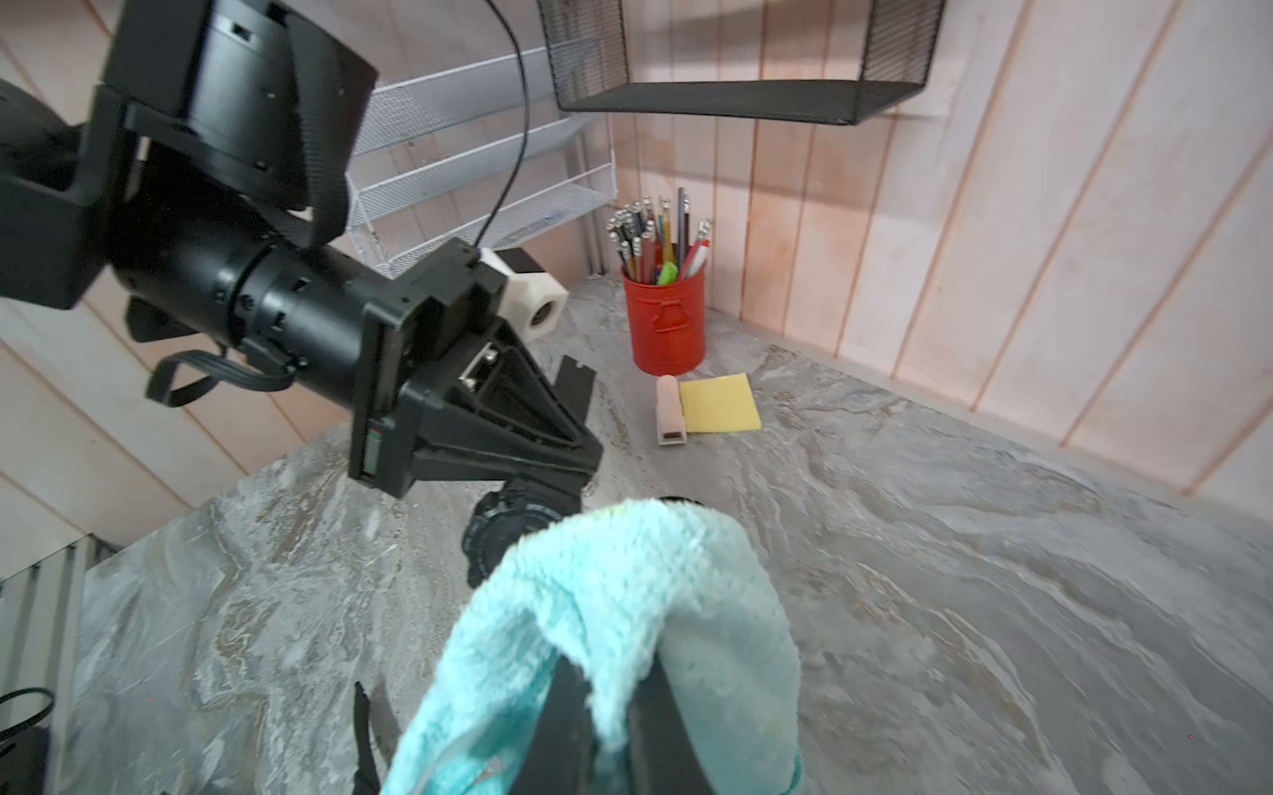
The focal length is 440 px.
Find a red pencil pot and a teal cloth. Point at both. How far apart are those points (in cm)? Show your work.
Red pencil pot: pixel (665, 310), depth ≈ 49.0 cm
Teal cloth: pixel (643, 575), depth ≈ 7.7 cm
Difference across the image ≈ 12.6 cm
Depth difference = 49.0 - 7.7 = 41.3 cm
Total distance = sqrt(difference across the image^2 + depth difference^2) = sqrt(12.6^2 + 41.3^2) = 43.2 cm
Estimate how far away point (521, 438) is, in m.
0.191
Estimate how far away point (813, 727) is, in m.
0.274
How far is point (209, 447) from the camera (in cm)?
54.7
